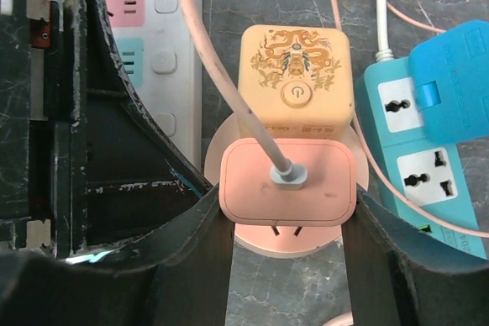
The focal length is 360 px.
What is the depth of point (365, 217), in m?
0.10
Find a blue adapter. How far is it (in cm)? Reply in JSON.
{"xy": [469, 96], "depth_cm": 20.3}
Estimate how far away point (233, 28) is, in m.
0.27
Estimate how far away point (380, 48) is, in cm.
25.7
